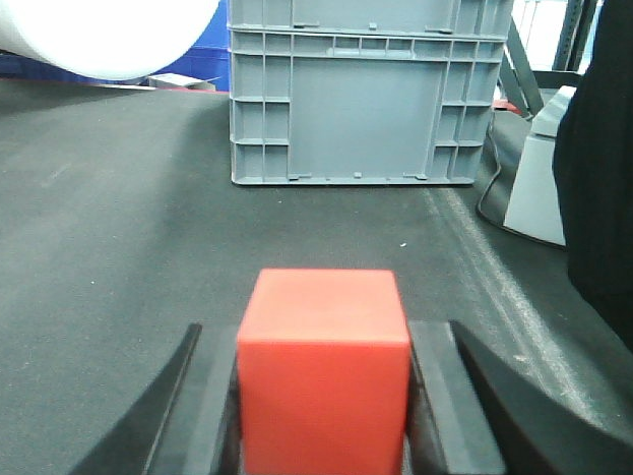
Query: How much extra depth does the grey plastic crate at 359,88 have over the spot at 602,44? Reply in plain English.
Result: From the viewpoint, the grey plastic crate at 359,88 is farther than the spot at 602,44 by approximately 35.5 centimetres.
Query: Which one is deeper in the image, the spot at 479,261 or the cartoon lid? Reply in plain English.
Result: I'd need a view that shows the cartoon lid, and this one doesn't.
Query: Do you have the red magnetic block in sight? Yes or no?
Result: yes
